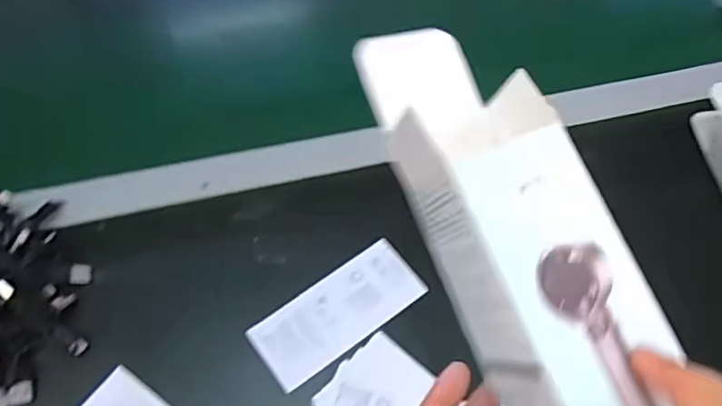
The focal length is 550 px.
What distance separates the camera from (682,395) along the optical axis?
0.17m

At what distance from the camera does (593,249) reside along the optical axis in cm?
20.0

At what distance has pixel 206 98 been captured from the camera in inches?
45.81

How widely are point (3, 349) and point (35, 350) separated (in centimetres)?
1.9

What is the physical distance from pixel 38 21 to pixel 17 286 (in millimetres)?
594

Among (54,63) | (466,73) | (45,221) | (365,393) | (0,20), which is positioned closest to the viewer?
(466,73)

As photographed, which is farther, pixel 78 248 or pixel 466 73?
pixel 78 248

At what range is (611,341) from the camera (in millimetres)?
192

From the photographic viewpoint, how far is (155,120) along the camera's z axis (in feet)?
3.57

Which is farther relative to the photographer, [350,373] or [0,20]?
[0,20]

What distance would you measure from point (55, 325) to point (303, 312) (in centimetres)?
17.0

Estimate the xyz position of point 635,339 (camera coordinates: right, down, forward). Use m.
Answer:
(0.104, 0.052, 0.195)

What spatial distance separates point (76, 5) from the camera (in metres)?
0.90

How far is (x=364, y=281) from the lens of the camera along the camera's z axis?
404 millimetres

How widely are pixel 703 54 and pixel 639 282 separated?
53.3 centimetres

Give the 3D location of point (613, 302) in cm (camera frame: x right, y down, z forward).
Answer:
(9.7, 3.8, 19.9)

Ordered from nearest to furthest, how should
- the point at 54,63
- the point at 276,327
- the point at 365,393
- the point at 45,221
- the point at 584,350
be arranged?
1. the point at 584,350
2. the point at 365,393
3. the point at 276,327
4. the point at 45,221
5. the point at 54,63

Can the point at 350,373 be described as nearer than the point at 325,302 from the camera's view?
Yes

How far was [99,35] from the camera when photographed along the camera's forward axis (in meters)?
0.94

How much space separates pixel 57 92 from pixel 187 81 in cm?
25.5

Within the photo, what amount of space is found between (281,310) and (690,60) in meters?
0.55

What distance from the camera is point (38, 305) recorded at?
15.66 inches

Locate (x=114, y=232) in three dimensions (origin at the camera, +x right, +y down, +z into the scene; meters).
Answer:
(-0.185, 0.024, 0.437)
